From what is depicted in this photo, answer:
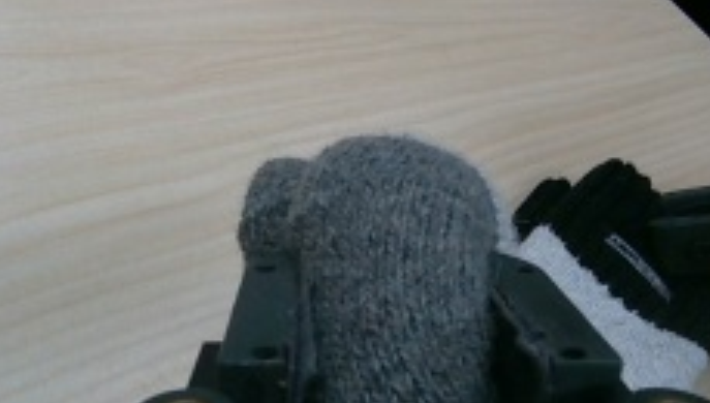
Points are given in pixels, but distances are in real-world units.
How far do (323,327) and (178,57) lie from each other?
23.5 cm

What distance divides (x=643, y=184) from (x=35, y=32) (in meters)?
0.270

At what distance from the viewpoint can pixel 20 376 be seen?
0.188 m

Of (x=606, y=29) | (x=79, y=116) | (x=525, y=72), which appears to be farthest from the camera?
(x=606, y=29)

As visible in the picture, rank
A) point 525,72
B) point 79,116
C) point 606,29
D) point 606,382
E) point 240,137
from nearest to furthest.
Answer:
point 606,382
point 79,116
point 240,137
point 525,72
point 606,29

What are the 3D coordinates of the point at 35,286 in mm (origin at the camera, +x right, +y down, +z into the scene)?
(-101, 27, 207)

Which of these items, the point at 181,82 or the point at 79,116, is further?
the point at 181,82

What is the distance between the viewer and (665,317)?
0.906ft

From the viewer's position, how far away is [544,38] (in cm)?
44.3

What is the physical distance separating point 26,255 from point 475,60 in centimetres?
27.0

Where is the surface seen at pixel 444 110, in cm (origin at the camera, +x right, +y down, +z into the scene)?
(4.6, -4.6, 35.3)

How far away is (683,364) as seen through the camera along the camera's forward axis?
0.269 m

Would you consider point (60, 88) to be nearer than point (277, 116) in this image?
Yes

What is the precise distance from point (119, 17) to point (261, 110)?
0.075 meters

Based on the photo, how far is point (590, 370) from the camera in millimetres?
75

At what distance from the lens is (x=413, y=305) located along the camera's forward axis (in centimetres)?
9.0

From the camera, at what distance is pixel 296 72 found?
323 mm

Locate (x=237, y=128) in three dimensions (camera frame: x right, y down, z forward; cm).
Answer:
(-5.0, -3.0, 28.5)

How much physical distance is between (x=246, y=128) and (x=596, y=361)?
229 mm

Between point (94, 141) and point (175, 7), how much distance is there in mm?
95

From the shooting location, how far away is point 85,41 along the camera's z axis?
0.922ft

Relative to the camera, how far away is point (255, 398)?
73mm

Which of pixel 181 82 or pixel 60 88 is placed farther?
pixel 181 82
